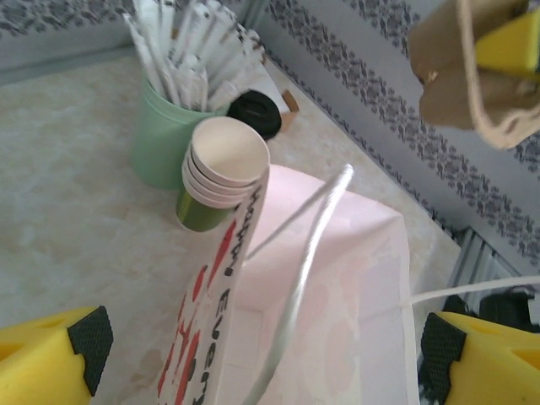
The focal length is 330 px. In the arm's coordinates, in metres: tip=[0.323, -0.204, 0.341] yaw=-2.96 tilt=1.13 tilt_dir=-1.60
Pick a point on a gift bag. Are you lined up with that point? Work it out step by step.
Gift bag: pixel (259, 342)
Spot straight below the gripper: below the image
Offset right in the image ≈ 0.135 m
Offset up in the image ≈ 0.082 m
Image right, in the arm's axes = (cos(yaw), sin(yaw)) = (cos(-2.96), sin(-2.96)) = (-0.984, -0.181)
Image up, in the arm's axes = (-sin(yaw), cos(yaw)) = (0.181, -0.984)
Move = offset right × image right + offset up × image up = 0.135 × (-0.984, -0.181) + 0.082 × (0.181, -0.984) = (-0.118, -0.105) m
Target = tip + move = (0.323, -0.204) + (-0.118, -0.105) = (0.205, -0.309) m
Distance to move = √((-0.118)² + (-0.105)²) = 0.158 m
Lined up (within 0.02 m)? 0.158 ≥ 0.02, so no
